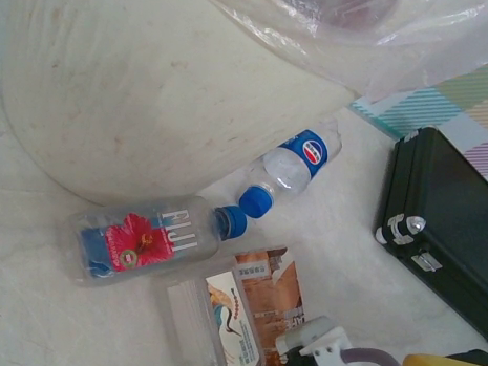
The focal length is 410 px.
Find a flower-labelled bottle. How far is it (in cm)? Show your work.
Location: (126, 241)
Opposite edges: (150, 201), (167, 268)
Span in the image = sqrt((167 - 150)^2 + (268 - 201)^2) = 69 px
Actual span: about 5.4 cm
Depth = focal length * actual span / span in the image = 410 * 5.4 / 69 = 32.1 cm
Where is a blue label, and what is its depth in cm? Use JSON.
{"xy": [305, 145], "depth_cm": 43.8}
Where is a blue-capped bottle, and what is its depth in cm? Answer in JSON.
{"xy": [282, 173], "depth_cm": 42.2}
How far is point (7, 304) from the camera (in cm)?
29.5
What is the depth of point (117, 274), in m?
0.30
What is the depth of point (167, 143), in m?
0.25
